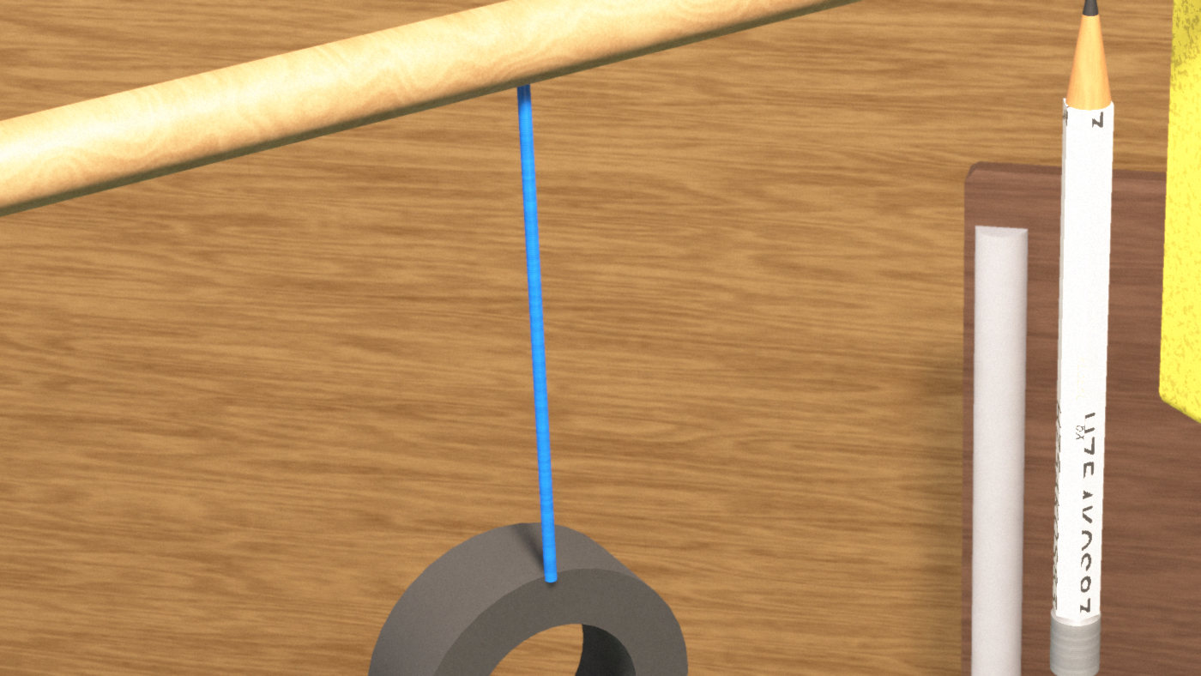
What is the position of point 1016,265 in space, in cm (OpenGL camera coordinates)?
(22.0, 3.8, -175.0)

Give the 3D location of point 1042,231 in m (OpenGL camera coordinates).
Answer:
(0.234, 0.056, -1.748)

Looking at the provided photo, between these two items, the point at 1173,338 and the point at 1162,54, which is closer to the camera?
the point at 1173,338

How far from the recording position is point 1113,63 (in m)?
2.376

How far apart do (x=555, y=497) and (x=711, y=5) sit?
2.145m

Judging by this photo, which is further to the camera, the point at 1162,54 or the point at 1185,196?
the point at 1162,54

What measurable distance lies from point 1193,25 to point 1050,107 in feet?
5.915

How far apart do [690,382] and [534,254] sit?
205.5 cm

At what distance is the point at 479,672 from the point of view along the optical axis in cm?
55.0

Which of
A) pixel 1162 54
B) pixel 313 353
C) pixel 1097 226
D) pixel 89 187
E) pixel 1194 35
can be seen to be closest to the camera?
pixel 89 187

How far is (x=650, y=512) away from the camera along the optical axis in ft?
8.651

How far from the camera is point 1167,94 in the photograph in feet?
7.796

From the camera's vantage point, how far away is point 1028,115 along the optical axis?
241.0 centimetres

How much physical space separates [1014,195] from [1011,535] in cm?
20.0

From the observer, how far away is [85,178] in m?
0.472

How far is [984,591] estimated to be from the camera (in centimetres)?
183.8

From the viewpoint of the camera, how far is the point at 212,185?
8.554 ft
